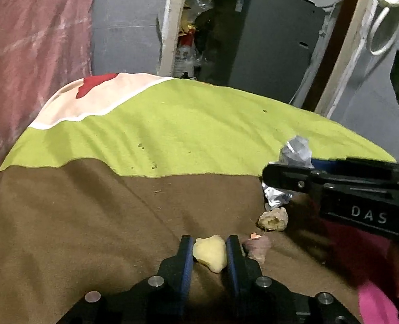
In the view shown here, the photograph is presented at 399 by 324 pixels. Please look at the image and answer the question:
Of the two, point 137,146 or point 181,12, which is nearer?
point 137,146

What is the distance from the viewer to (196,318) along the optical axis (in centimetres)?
7.6

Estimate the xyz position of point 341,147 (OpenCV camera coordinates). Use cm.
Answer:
(17.8, -2.5, 21.8)

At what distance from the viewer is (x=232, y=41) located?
944mm

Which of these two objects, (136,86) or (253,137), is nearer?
(253,137)

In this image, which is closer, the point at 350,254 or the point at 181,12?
the point at 350,254

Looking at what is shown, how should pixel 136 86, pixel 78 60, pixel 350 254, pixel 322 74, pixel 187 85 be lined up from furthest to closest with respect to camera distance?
pixel 322 74, pixel 78 60, pixel 187 85, pixel 136 86, pixel 350 254

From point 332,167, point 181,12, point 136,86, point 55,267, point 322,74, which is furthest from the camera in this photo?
point 322,74

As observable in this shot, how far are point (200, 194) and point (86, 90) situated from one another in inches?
7.76

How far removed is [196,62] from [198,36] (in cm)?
21.0

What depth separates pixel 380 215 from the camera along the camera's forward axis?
0.065m

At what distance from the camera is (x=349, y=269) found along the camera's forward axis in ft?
0.338

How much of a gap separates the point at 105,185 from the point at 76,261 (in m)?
0.052

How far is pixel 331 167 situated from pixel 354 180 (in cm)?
6.2

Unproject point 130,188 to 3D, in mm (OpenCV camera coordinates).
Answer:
(-46, 17, 131)

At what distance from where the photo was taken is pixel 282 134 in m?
0.216

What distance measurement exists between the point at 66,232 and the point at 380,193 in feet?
0.555

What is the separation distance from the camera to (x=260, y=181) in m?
0.158

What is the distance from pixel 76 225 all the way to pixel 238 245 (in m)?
0.091

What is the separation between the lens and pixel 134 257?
3.68 inches

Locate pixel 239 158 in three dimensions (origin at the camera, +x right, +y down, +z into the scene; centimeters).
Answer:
(3.4, -0.3, 17.3)

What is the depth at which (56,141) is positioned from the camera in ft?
0.490

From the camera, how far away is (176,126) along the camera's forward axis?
18.9 cm
